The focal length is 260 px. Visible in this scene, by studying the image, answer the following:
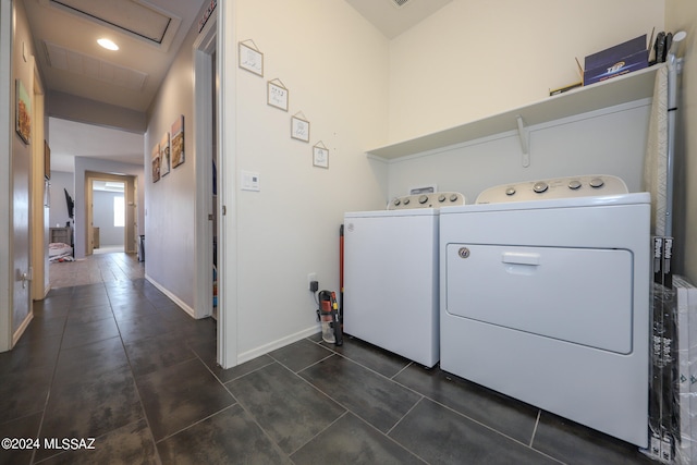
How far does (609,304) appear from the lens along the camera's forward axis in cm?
86

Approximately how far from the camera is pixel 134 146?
17.6 ft

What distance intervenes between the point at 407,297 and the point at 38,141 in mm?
3838

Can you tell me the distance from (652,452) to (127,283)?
4.61 meters

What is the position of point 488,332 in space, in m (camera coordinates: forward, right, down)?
(1.11, 0.61, 0.44)

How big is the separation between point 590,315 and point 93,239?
434 inches

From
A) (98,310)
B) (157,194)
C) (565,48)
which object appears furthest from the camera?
(157,194)

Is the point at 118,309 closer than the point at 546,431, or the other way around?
the point at 546,431

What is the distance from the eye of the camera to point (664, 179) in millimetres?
919

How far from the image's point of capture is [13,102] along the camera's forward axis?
157 centimetres

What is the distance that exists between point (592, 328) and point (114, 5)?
3559mm

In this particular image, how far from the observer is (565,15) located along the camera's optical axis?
1.47m

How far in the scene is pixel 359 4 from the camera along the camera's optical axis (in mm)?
1983

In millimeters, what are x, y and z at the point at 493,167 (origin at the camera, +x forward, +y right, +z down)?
(1712, 975, -438)

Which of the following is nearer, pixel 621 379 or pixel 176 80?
pixel 621 379

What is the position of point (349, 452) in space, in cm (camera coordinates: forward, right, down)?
(83, 0, 71)

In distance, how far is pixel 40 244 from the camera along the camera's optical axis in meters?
2.53

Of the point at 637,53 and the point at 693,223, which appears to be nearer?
the point at 693,223

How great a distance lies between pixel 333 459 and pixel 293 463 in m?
0.12

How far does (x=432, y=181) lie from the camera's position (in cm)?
202

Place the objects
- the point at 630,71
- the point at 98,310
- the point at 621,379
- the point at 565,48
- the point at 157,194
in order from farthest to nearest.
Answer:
1. the point at 157,194
2. the point at 98,310
3. the point at 565,48
4. the point at 630,71
5. the point at 621,379

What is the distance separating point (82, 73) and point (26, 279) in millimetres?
2514

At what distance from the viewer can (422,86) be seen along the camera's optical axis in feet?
6.91
